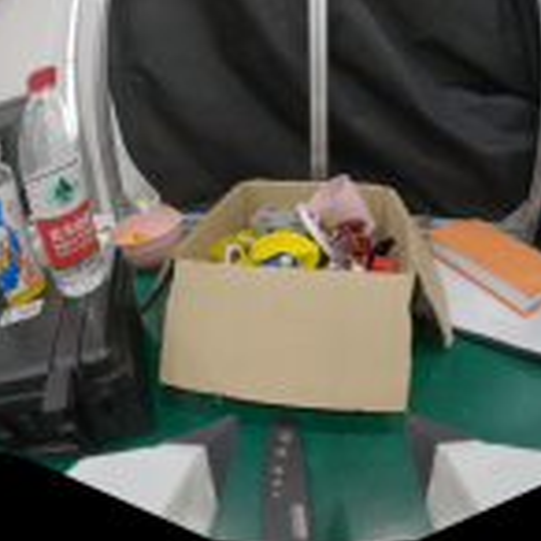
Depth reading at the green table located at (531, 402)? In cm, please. Roughly 25.1 cm.
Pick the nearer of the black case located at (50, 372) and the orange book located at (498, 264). The black case.
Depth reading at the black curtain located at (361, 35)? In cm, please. Roughly 44.0 cm.
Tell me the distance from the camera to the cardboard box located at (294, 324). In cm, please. Roughly 28.6 cm.
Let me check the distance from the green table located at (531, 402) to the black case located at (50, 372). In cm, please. Roughly 46.6 cm.
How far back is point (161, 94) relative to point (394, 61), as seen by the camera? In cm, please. Roughly 16.2 cm.
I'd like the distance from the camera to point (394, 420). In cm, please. Roughly 28.1 cm.
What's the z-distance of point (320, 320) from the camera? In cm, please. Roughly 28.1 cm.
